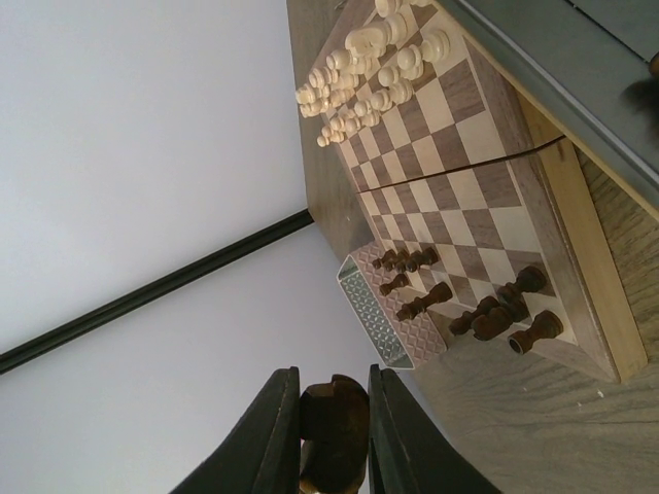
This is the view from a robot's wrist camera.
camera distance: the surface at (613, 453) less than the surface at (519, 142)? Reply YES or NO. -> NO.
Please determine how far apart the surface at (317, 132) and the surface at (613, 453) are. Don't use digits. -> Forty-nine centimetres.
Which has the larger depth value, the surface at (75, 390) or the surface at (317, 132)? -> The surface at (75, 390).
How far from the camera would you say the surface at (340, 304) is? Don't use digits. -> Eighty-eight centimetres.
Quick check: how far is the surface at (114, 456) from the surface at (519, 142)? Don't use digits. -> Eighty-seven centimetres.
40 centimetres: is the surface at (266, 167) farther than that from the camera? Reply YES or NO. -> YES.
